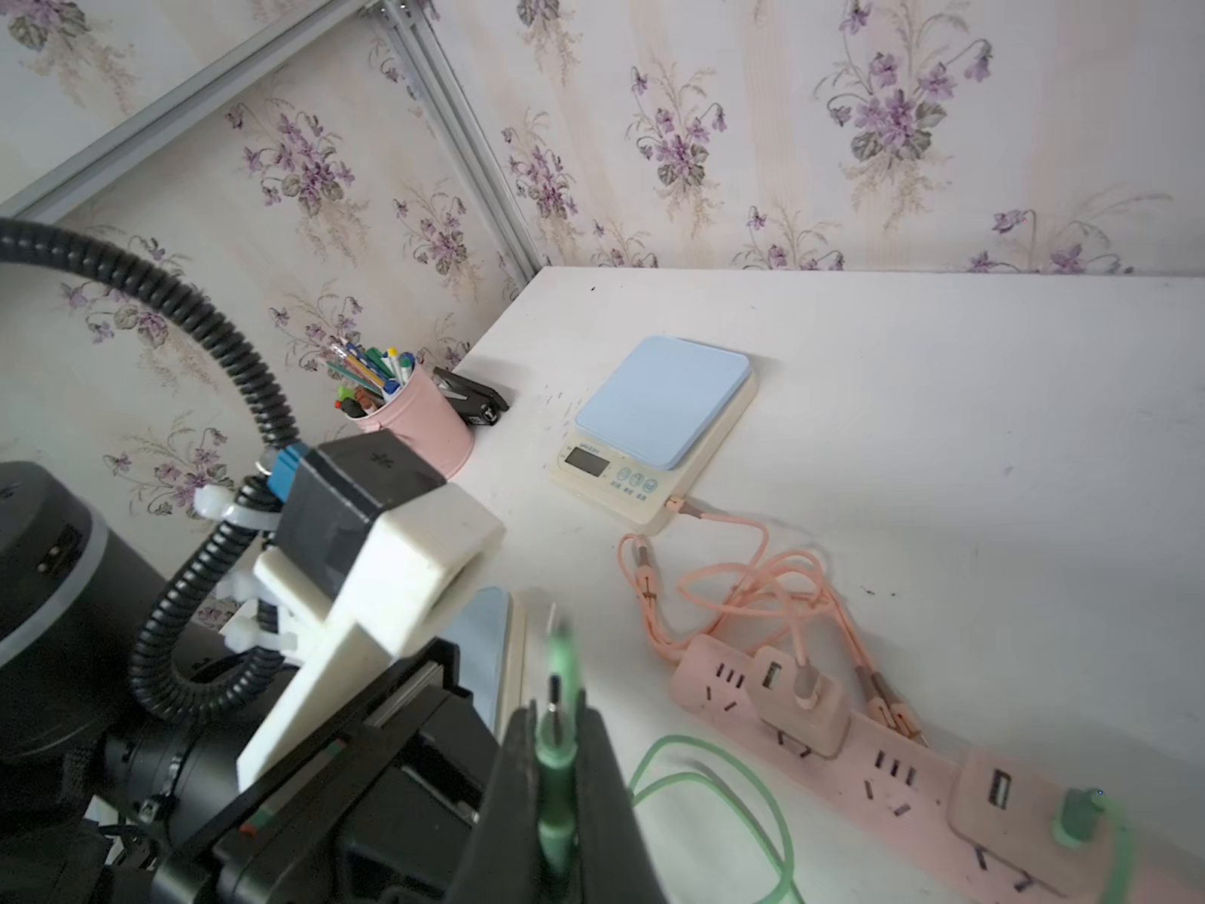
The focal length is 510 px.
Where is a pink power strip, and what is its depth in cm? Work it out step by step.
Position in the image: (888, 780)
Endpoints: (858, 825), (913, 743)
Size in the image = √((913 - 858)² + (825 - 743)²) = 99 px
Physical size ≈ 4.5 cm
Distance from the camera = focal length × physical size / size in the image = 510 × 4.5 / 99 = 23.2 cm
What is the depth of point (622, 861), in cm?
6.2
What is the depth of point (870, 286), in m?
0.477
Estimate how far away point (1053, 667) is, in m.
0.260
